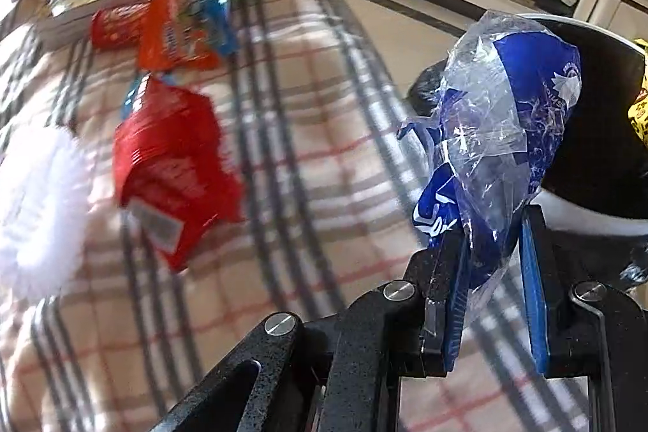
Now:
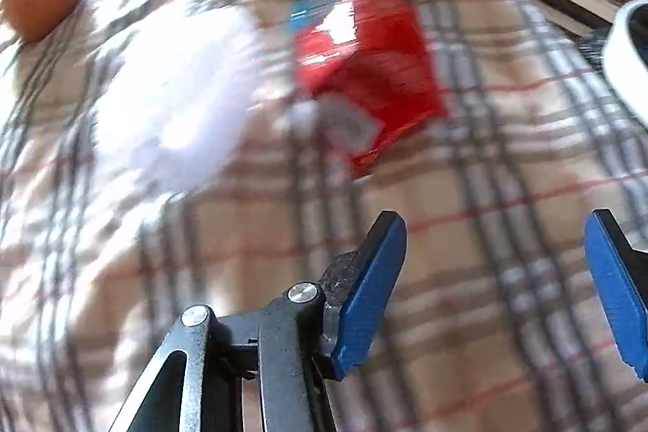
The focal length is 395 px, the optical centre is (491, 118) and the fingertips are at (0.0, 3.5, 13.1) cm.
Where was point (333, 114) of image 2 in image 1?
[144, 216]
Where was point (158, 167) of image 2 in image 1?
[23, 283]
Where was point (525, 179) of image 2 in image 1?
[329, 261]
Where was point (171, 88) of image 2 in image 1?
[20, 208]
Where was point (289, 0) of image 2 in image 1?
[130, 79]
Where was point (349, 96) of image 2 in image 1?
[147, 200]
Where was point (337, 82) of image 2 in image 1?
[135, 188]
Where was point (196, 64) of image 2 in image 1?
[30, 185]
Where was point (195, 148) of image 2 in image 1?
[46, 262]
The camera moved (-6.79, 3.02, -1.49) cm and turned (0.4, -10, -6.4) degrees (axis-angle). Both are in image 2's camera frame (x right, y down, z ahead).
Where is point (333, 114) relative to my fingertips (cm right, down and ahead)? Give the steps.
Match in image 1: (144, 216)
Lens distortion: too large to triangulate
Depth by eye ≈ 15.9 cm
Right of the camera ≈ -6.7 cm
Down from the camera ≈ -0.1 cm
From the fingertips = (right, down, depth) - fingertips = (-6.7, -0.1, 15.9) - (0.0, 3.5, 13.1) = (-6.7, -3.6, 2.8) cm
Between the fingers? no
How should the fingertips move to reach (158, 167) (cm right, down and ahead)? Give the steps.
Match in image 1: (23, 283)
Lens distortion: too large to triangulate
Depth by eye ≈ 10.3 cm
Right of the camera ≈ -11.9 cm
Down from the camera ≈ 1.8 cm
From the fingertips = (right, down, depth) - fingertips = (-11.9, 1.8, 10.3) - (0.0, 3.5, 13.1) = (-11.9, -1.7, -2.8) cm
Between the fingers? no
